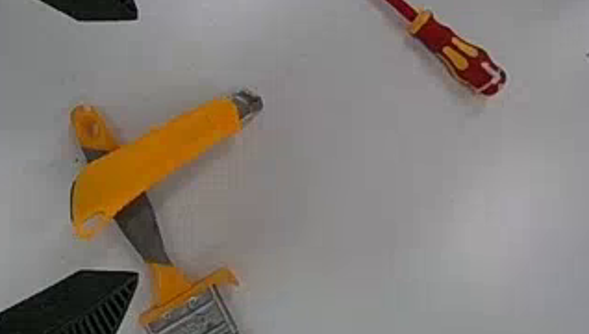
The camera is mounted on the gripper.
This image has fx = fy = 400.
In this image, the depth of the surface at (408, 327) is roughly 32.8cm.
Going straight from the surface at (586, 249) to the knife near (160, 154) covers 41.0cm.
From where the picture was taken, the knife near (160, 154) is about 24.7cm away.
Measured from the camera, the surface at (586, 249) is 40.1cm away.
distance from the surface at (332, 284) to the surface at (338, 251) is roughly 2.5cm
Of the surface at (4, 175) and the surface at (338, 251), the more remote from the camera is the surface at (338, 251).
Judging by eye, the surface at (539, 39) is 41.9cm from the camera.
From where the picture was taken, the surface at (332, 284) is about 31.1cm away.
